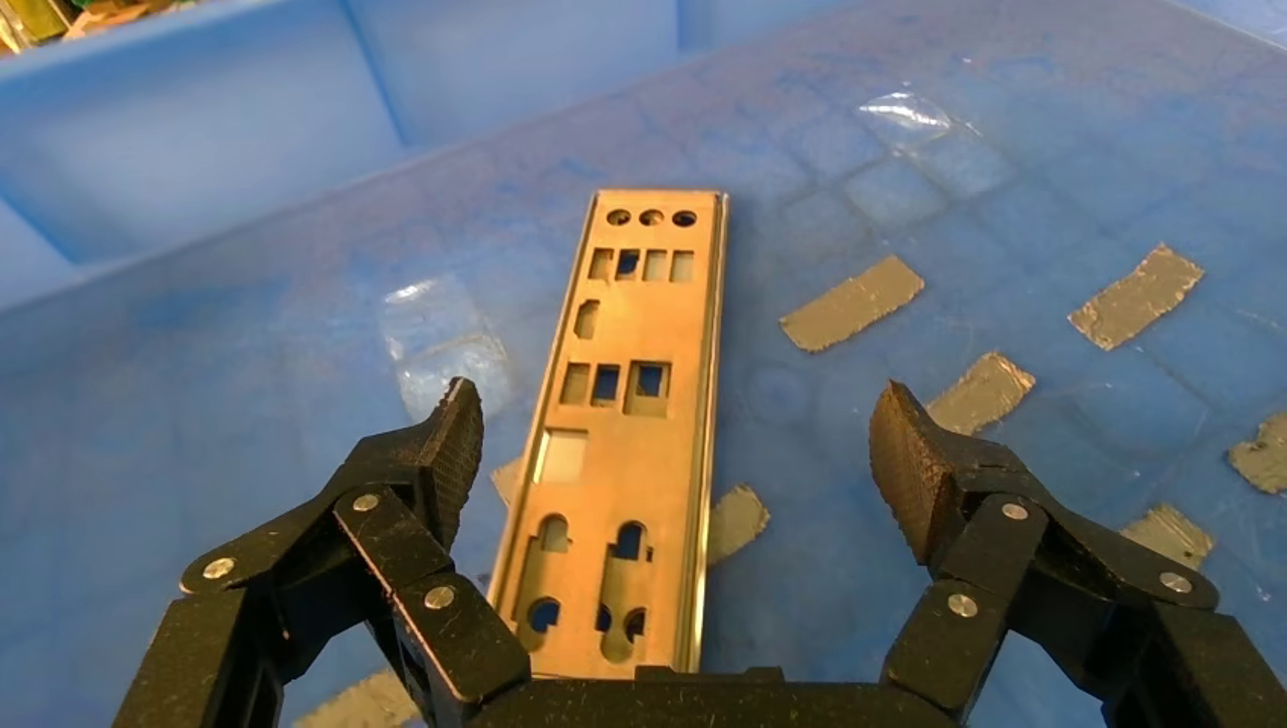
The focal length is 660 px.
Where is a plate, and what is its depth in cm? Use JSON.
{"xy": [624, 334], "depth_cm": 19.0}
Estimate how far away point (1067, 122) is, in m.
0.24
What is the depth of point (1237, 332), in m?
0.18
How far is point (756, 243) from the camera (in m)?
0.22
